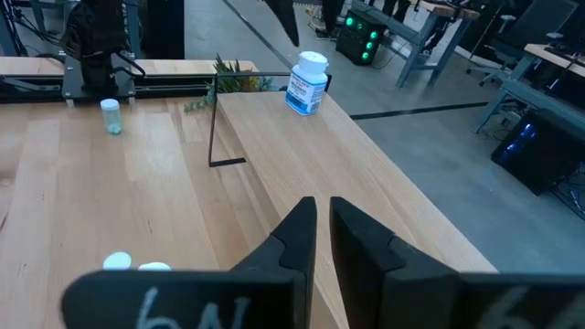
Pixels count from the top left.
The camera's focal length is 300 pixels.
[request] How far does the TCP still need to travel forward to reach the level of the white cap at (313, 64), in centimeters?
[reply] about 34.4 centimeters
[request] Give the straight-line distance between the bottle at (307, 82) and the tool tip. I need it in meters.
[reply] about 0.345 meters
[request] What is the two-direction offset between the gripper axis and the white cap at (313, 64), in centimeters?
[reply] 2.0 centimeters to the right; 3.8 centimeters up
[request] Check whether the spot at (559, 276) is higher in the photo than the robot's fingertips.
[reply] no
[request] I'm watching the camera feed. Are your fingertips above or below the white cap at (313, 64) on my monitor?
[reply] below
